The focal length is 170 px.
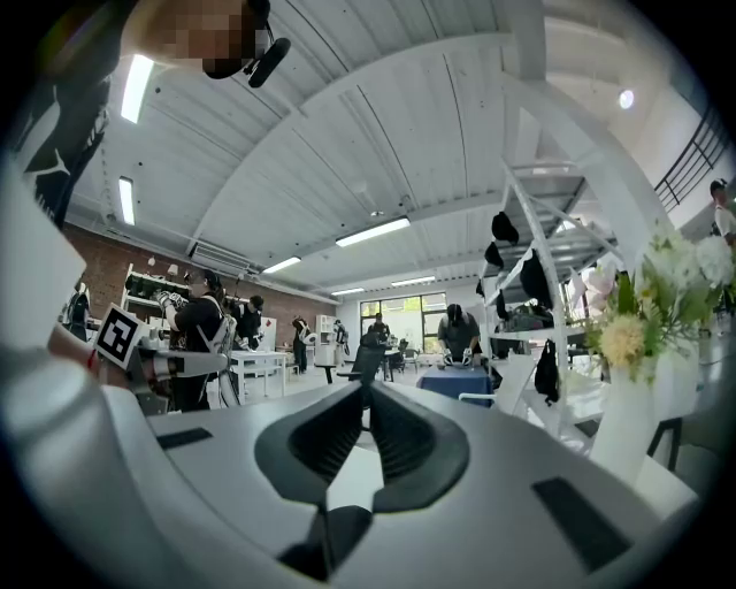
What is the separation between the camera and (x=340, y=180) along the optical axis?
6.353 ft

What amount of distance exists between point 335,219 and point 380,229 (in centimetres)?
85.4

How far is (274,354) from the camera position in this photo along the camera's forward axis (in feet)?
7.601

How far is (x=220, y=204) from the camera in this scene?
198.5 centimetres

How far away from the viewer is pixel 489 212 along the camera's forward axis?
2.379m

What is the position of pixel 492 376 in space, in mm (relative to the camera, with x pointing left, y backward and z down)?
(-1723, -2039, 1163)

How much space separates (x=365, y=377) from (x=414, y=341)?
3.537 meters

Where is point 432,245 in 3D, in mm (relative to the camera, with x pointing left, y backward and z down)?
(-1322, -3550, -1077)

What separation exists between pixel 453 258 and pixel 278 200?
3.822 metres

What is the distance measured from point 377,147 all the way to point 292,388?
436.5cm

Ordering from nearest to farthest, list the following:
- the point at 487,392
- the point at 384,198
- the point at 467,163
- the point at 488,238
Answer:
1. the point at 487,392
2. the point at 467,163
3. the point at 384,198
4. the point at 488,238

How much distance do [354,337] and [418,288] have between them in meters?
2.391

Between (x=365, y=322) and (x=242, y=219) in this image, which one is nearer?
(x=242, y=219)

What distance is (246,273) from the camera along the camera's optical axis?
3.789 metres

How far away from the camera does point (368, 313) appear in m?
5.043

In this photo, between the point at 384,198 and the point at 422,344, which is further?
the point at 422,344

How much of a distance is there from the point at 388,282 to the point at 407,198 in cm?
281.6

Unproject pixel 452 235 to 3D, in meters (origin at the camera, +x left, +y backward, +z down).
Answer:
(-1.603, -3.156, -1.195)

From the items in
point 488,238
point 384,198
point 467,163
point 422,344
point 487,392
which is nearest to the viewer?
point 487,392

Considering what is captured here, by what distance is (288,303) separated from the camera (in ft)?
16.650

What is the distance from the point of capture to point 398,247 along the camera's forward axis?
12.001 feet

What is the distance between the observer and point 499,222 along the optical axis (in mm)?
947

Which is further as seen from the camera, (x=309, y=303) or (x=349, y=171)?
(x=309, y=303)
